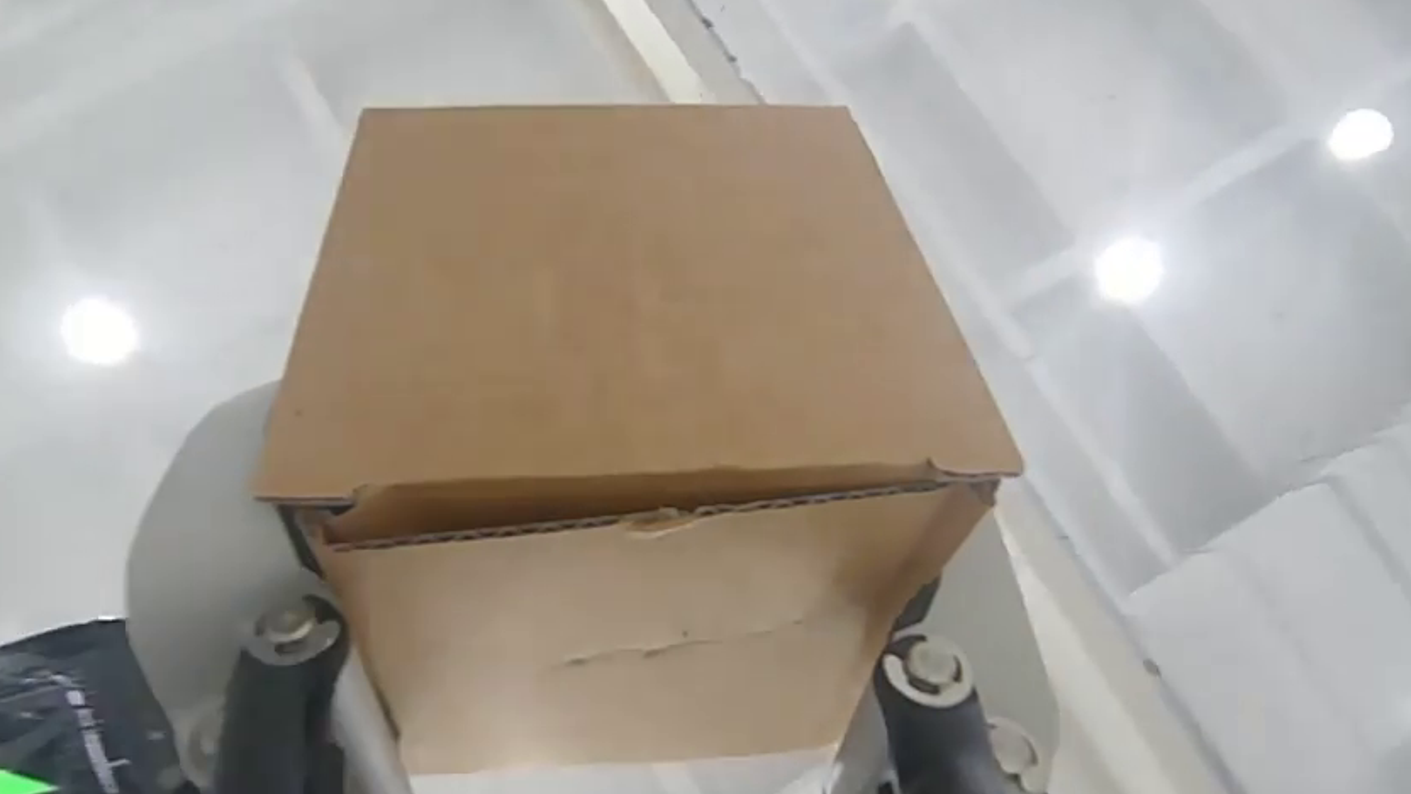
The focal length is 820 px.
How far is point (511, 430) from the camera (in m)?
0.085
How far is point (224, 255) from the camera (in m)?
4.782
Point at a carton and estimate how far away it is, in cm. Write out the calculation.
Pixel: (628, 435)
Endpoints: (266, 445), (1007, 429)
Apparent size = √((1007 − 266)² + (445 − 429)²) = 741 px
True size ≈ 8.0 cm
Distance = focal length × true size ÷ apparent size = 820 × 8.0 ÷ 741 = 8.9 cm
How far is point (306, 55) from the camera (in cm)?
520.6
